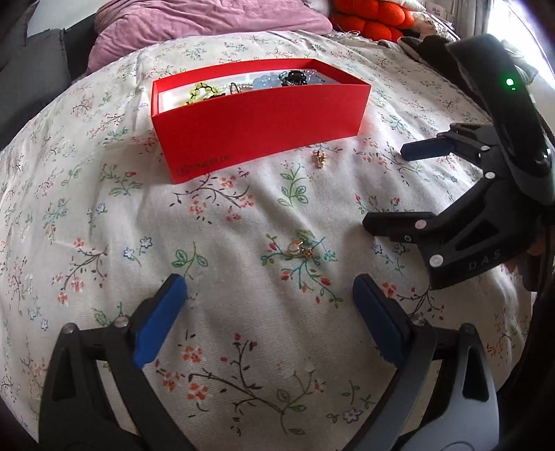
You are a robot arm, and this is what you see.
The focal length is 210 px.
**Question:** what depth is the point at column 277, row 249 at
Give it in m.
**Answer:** It's roughly 0.121 meters from the lens.

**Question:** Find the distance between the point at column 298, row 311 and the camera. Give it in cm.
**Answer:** Depth: 9.9 centimeters.

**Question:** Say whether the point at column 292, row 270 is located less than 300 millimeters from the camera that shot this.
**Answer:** yes

